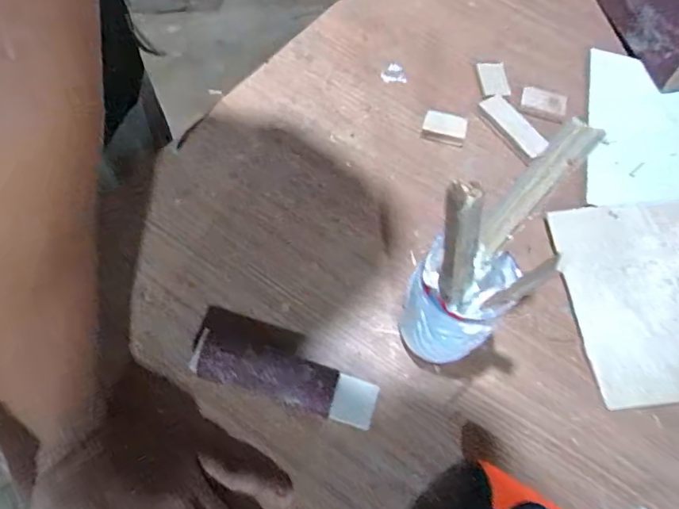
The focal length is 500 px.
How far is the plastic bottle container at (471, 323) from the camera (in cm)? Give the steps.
Opposite edges: (442, 236), (411, 353)
True size ≈ 8.3 cm
Size in pixels = √((442 − 411)² + (353 − 236)²) = 121 px
Depth = focal length × true size ÷ size in pixels = 500 × 8.3 ÷ 121 = 34.3 cm
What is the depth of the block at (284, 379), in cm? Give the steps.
Opposite edges: (193, 349), (375, 407)
True size ≈ 13.5 cm
Size in pixels = √((375 − 193)² + (407 − 349)²) = 191 px
Depth = focal length × true size ÷ size in pixels = 500 × 13.5 ÷ 191 = 35.3 cm
